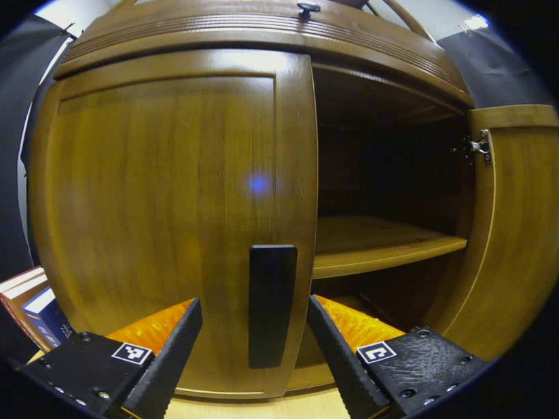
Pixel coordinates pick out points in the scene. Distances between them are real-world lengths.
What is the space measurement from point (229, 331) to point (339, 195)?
43.5cm

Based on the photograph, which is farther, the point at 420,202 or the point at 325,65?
the point at 420,202

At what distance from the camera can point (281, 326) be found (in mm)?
154

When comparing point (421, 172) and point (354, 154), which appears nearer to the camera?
point (421, 172)

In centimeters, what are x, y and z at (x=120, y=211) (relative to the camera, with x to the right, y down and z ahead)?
(-12.0, 0.2, 13.3)

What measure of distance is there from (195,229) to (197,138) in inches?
2.97

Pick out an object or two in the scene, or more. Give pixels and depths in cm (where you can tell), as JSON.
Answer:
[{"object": "small knob", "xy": [308, 8]}, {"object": "dark vertical handle", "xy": [272, 305], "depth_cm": 15.0}]

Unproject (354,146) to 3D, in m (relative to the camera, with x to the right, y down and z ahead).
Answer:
(0.194, -0.180, 0.509)

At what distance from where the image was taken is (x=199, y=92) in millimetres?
132

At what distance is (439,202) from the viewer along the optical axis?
0.290m

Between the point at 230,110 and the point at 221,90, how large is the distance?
21mm

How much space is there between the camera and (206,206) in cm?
14.9

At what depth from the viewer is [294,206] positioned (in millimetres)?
163

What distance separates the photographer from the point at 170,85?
0.411 feet

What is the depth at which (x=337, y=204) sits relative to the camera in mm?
521

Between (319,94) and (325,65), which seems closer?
(325,65)

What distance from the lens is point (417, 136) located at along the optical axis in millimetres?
323

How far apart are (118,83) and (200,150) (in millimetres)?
107
